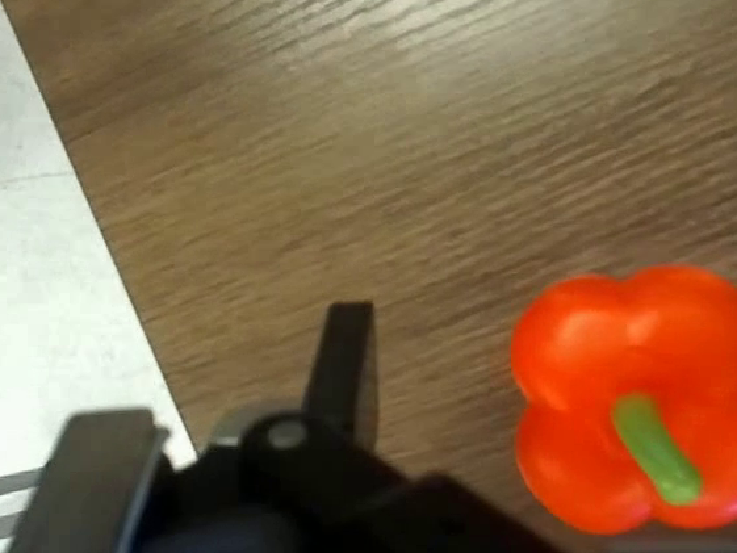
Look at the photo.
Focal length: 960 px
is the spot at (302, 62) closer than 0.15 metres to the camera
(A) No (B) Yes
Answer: A
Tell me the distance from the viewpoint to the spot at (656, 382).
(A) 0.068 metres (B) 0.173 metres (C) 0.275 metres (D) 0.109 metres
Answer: B
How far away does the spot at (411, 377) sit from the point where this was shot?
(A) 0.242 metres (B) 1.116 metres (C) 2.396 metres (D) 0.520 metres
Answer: A
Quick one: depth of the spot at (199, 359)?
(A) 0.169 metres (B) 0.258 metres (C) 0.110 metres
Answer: B
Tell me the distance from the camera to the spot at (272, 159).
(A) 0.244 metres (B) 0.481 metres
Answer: A
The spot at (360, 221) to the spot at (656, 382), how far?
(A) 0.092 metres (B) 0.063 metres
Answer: A
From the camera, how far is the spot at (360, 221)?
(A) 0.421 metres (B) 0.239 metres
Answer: B
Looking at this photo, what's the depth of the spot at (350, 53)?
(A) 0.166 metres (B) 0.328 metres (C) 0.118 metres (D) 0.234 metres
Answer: D
